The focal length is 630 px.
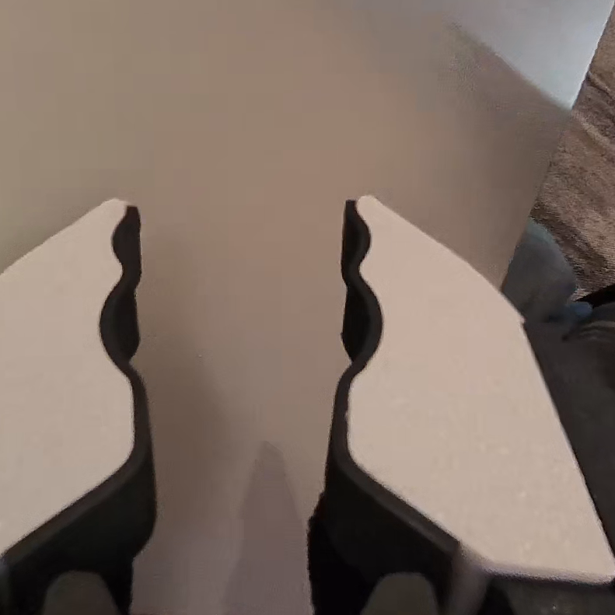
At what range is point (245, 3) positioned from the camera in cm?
27.0

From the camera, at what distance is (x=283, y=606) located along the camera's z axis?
0.610ft

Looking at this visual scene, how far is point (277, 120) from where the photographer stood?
9.98 inches

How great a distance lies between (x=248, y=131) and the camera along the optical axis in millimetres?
244

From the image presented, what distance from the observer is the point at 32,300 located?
0.092 meters

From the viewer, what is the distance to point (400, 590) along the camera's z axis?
62 millimetres

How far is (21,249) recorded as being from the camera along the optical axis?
0.601ft

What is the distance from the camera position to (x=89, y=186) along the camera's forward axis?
0.661 feet
